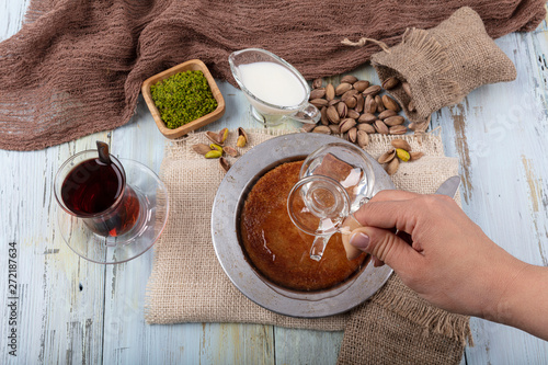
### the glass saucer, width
Close to 10.8 cm.

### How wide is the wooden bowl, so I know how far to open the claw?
Maybe 7.9 cm.

